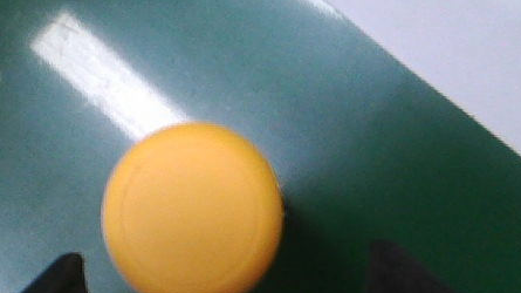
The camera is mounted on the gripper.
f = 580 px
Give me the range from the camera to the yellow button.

12.0 centimetres

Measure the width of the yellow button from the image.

3.9 centimetres

